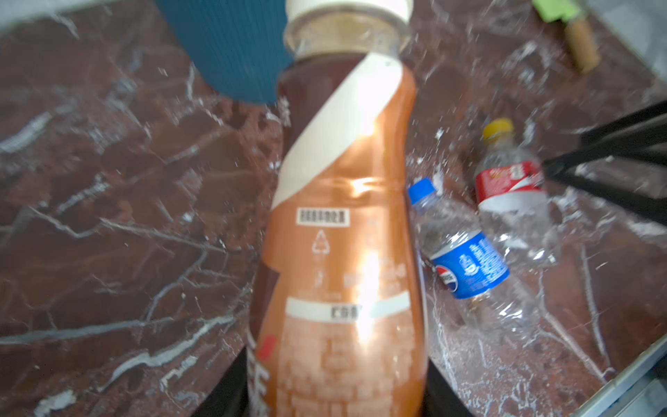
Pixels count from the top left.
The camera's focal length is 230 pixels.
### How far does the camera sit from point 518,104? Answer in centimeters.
Around 34.3 centimeters.

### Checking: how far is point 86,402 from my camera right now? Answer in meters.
Somewhere near 0.210 meters.

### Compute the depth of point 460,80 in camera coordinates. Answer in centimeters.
Depth: 34.9 centimeters.

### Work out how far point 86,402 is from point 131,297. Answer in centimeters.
Straight line: 8.4 centimeters.

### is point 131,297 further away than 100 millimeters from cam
yes

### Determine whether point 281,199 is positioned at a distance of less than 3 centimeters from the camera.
no

